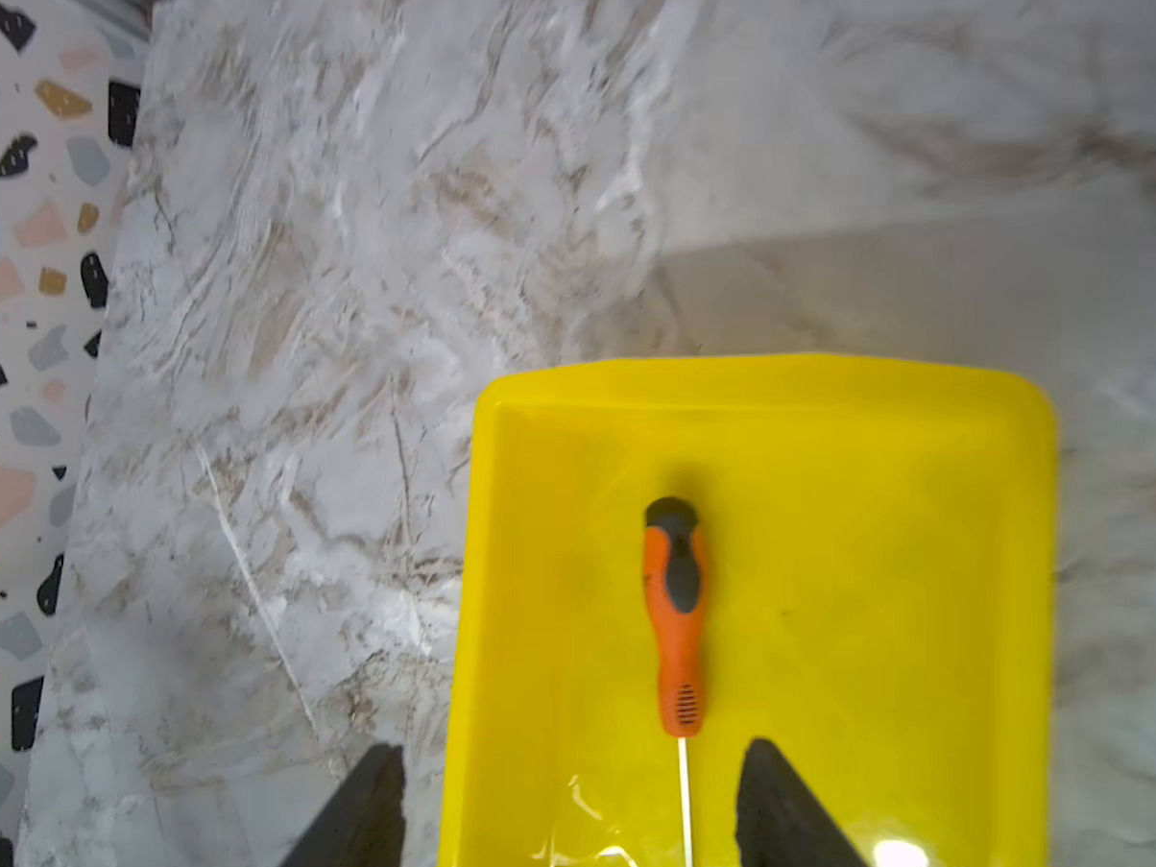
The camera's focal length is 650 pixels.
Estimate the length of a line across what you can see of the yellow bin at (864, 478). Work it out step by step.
True size ≈ 17.7 cm
Edge pixels: (456, 668), (1049, 680)
Size in the image = √((1049 − 456)² + (680 − 668)²) = 593 px
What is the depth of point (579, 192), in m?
0.33
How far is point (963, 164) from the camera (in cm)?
24.5
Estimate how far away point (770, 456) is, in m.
0.26
